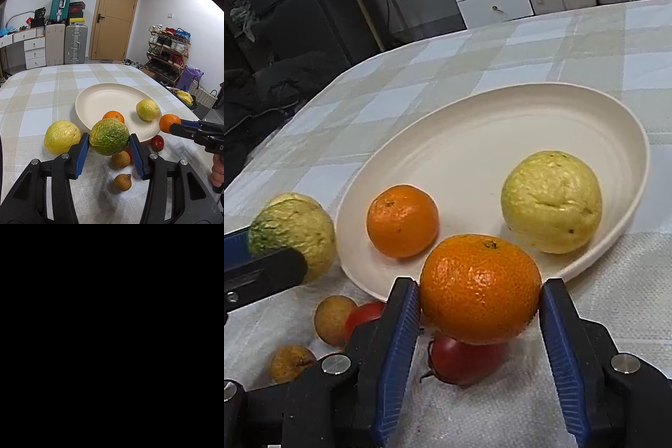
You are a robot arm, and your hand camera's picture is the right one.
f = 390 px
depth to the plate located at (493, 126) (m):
0.311
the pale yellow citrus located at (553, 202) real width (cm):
4.8
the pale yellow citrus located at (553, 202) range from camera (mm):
169
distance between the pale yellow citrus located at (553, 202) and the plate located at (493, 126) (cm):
15.5
